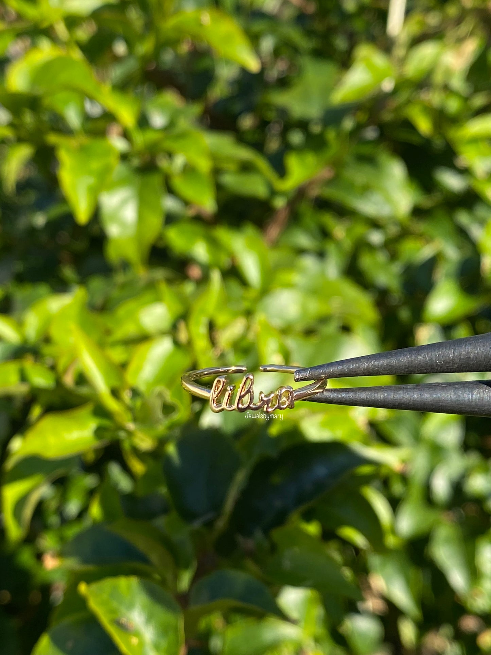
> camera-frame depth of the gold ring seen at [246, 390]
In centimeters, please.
11.8 cm
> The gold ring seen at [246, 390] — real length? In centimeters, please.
1.9 cm
